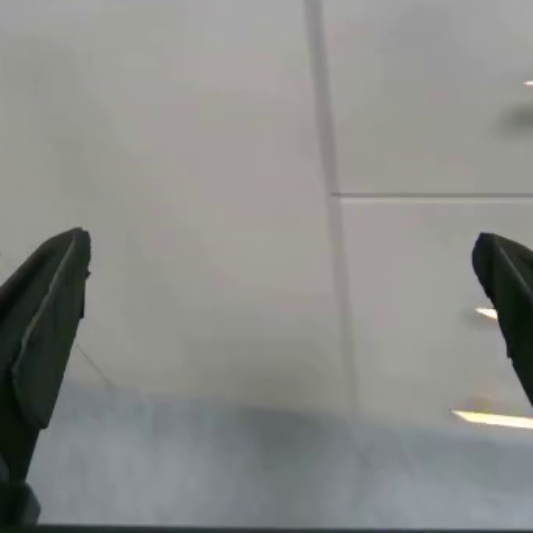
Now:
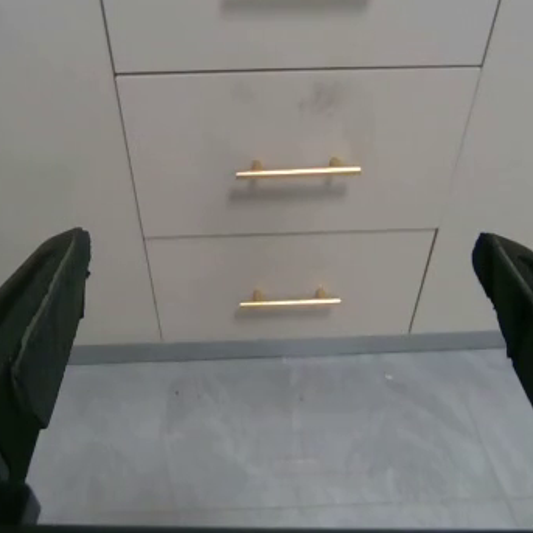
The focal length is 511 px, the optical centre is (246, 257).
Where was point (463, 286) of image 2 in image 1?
out of view
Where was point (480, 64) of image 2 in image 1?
out of view
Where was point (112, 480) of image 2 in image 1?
out of view
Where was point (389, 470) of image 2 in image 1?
out of view
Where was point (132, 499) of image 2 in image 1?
out of view
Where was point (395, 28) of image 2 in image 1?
out of view
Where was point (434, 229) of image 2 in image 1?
out of view
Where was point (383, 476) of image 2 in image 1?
out of view
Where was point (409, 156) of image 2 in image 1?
out of view
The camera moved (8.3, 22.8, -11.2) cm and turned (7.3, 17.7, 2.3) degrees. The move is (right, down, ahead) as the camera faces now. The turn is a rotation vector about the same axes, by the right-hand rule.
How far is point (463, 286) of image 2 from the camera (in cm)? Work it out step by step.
In image 1: out of view, so can't triangulate
Estimated depth ≈ 81.0 cm
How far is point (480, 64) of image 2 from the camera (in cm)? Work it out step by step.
In image 1: out of view, so can't triangulate
Estimated depth ≈ 57.6 cm
